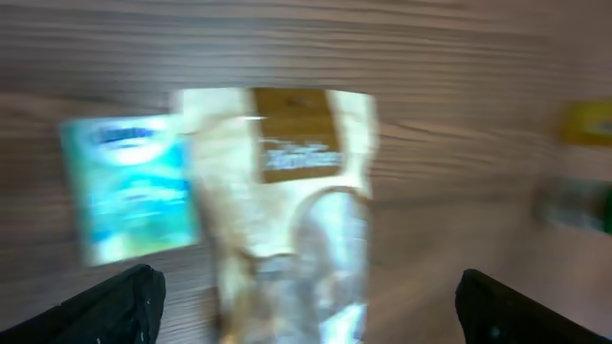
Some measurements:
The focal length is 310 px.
[request] How long is the pale green packet physically in cm?
[reply] 7.1 cm
